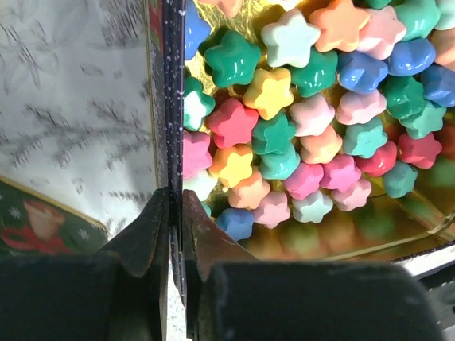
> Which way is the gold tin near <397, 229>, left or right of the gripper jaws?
right
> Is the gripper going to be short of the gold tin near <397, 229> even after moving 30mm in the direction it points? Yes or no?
no
